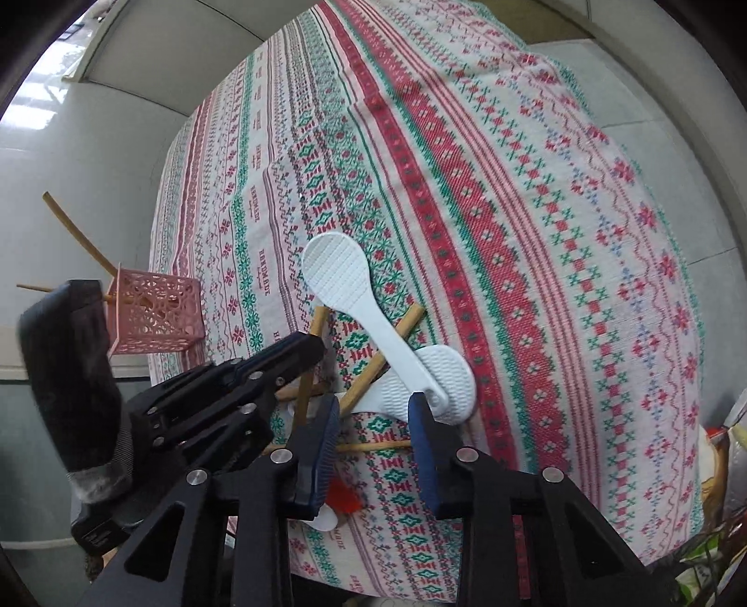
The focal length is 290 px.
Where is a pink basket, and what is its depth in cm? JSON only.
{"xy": [154, 313], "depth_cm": 21.6}
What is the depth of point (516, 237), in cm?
13.4
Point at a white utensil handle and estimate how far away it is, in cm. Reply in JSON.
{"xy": [403, 361], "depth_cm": 15.8}
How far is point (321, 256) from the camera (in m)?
0.185
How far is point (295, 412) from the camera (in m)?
0.192
